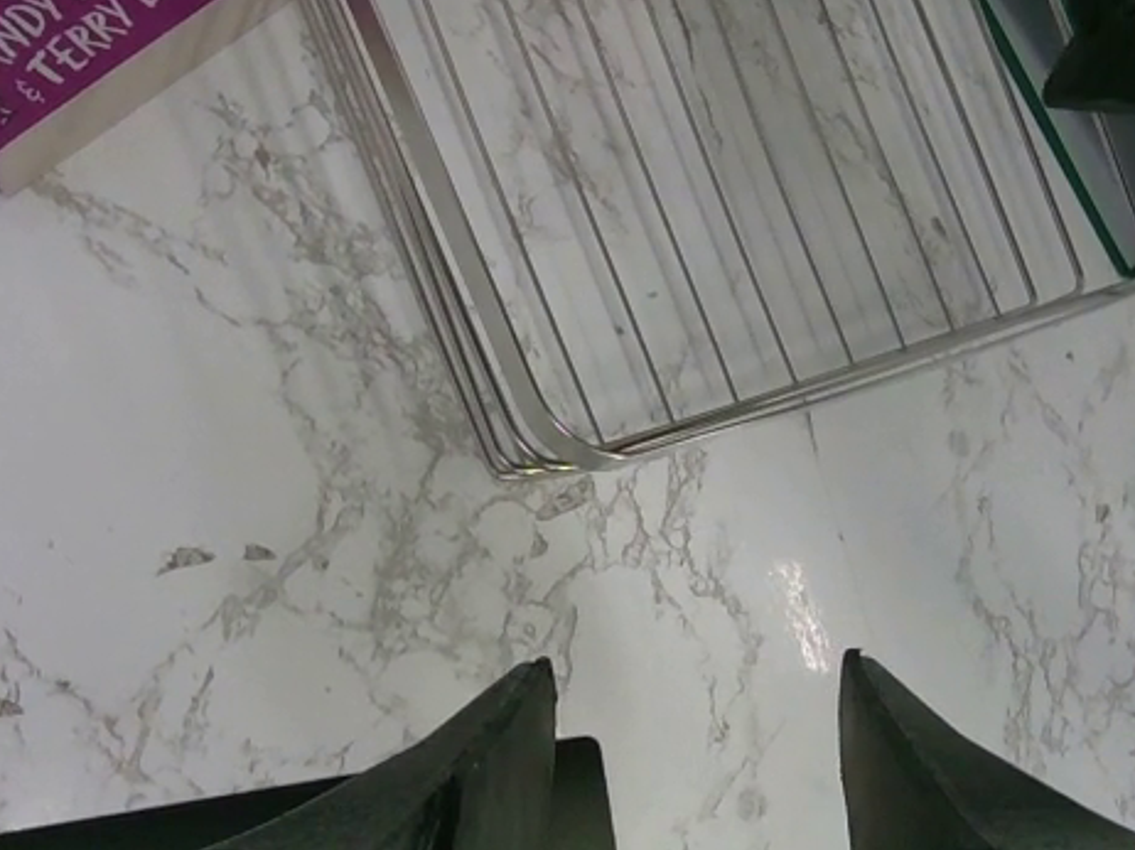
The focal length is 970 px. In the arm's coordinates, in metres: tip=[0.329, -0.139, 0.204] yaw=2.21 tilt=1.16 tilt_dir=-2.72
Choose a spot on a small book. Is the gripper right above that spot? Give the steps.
Small book: at (28, 62)
Spot straight below the gripper: (444, 739)
Gap right in the picture ≈ -0.136 m
Gap up in the picture ≈ 0.186 m
Picture right, in the arm's axes = (cos(yaw), sin(yaw)) = (cos(2.21), sin(2.21)) = (-0.597, 0.803)
Picture up, in the arm's axes = (-sin(yaw), cos(yaw)) = (-0.803, -0.597)
Move = gap right · picture right + gap up · picture up = -0.136 · (-0.597, 0.803) + 0.186 · (-0.803, -0.597) = (-0.068, -0.220) m
Target = tip + move = (0.329, -0.139) + (-0.068, -0.220) = (0.261, -0.359) m
Length of the move = √((-0.068)² + (-0.220)²) = 0.230 m
Lined up (within 0.02 m)? 0.230 ≥ 0.02, so no
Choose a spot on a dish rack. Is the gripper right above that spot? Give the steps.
Dish rack: at (694, 202)
Spot straight below the gripper: (444, 739)
Gap right in the picture ≈ 0.088 m
Gap up in the picture ≈ 0.221 m
Picture right, in the arm's axes = (cos(yaw), sin(yaw)) = (cos(2.21), sin(2.21)) = (-0.597, 0.803)
Picture up, in the arm's axes = (-sin(yaw), cos(yaw)) = (-0.803, -0.597)
Move = gap right · picture right + gap up · picture up = 0.088 · (-0.597, 0.803) + 0.221 · (-0.803, -0.597) = (-0.230, -0.061) m
Target = tip + move = (0.329, -0.139) + (-0.230, -0.061) = (0.099, -0.200) m
Length of the move = √((-0.230)² + (-0.061)²) = 0.238 m
Lined up (within 0.02 m)? 0.238 ≥ 0.02, so no
